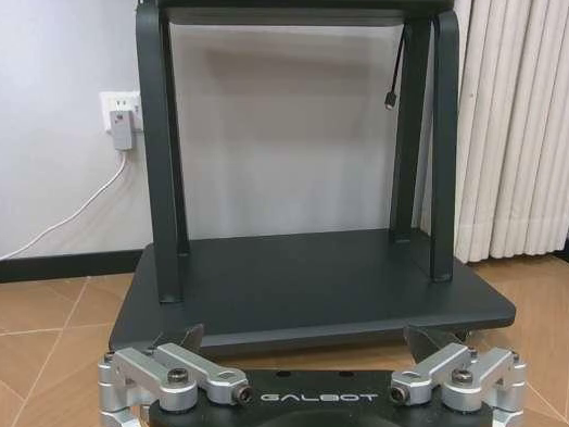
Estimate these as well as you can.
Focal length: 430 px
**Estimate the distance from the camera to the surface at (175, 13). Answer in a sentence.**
It's 72.1 cm away.

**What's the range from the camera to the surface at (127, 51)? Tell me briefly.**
91.8 cm.

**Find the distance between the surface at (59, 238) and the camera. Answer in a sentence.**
It's about 101.9 cm away.

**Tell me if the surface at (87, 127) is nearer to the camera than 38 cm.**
no

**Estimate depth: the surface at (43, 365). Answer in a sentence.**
Its depth is about 73.2 cm.

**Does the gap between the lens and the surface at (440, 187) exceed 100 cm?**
no

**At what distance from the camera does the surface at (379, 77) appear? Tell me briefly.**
Close to 103.8 cm.

